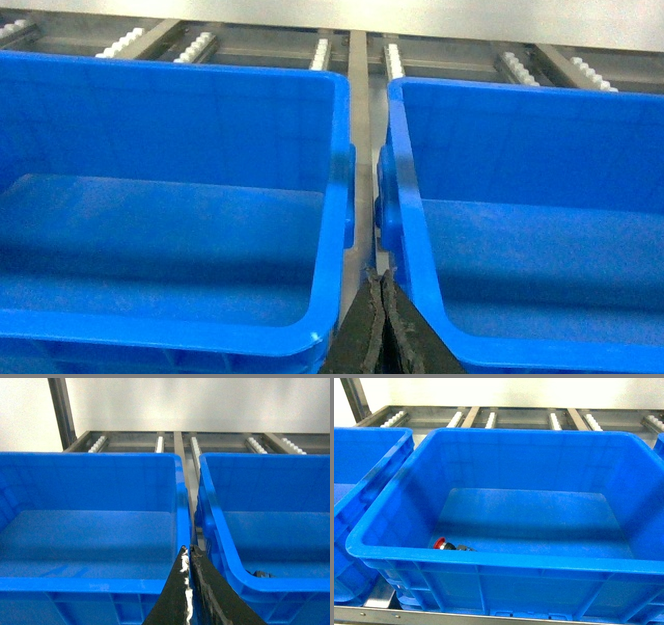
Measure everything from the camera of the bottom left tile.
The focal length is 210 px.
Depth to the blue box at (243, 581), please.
approx. 20 centimeters

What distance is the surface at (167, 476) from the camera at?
approx. 47 centimeters

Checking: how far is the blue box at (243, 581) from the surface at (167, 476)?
approx. 31 centimeters

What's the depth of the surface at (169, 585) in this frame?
approx. 7 centimeters

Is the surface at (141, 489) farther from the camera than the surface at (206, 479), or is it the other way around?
the surface at (141, 489)

